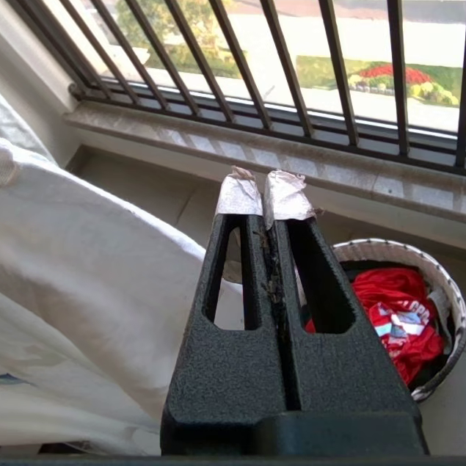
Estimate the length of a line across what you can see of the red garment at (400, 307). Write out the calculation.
Actual span ≈ 21.3 cm
Opposite edges: (379, 269), (429, 360)
Span in the image = √((429 − 379)² + (360 − 269)²) = 104 px
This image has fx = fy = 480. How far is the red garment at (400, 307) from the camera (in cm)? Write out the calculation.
Distance = focal length × actual span / span in the image = 480 × 21.3 / 104 = 98.3 cm
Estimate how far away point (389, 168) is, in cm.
119.1
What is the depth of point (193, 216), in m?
1.646
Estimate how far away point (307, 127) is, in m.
1.250
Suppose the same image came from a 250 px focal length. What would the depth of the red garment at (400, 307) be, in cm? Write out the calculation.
Distance = focal length × actual span / span in the image = 250 × 21.3 / 104 = 51.2 cm
